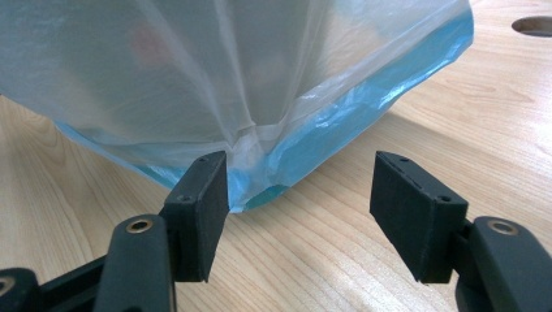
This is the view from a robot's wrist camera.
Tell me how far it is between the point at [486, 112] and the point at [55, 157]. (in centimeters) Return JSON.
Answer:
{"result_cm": 37.4}
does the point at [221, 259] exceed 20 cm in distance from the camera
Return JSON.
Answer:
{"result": false}
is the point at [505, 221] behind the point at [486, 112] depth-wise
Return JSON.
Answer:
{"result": false}
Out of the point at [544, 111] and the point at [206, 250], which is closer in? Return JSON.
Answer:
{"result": "point at [206, 250]"}
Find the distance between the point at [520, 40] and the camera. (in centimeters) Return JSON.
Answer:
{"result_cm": 27.2}
